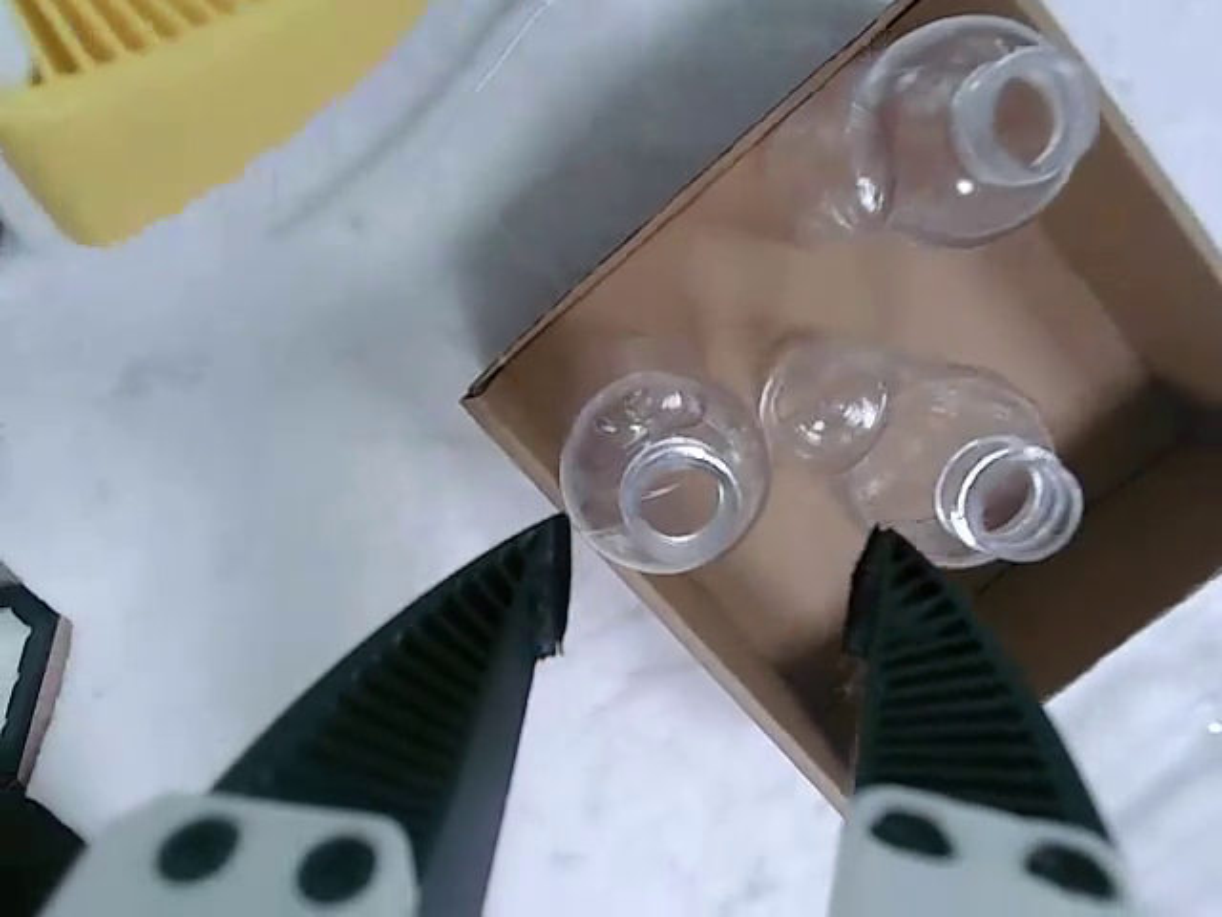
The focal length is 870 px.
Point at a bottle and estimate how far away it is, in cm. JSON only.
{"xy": [951, 134], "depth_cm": 14.5}
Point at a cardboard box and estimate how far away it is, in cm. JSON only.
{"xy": [1093, 306], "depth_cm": 25.2}
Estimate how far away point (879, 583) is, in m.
0.118
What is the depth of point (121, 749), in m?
0.264
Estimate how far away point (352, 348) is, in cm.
24.9
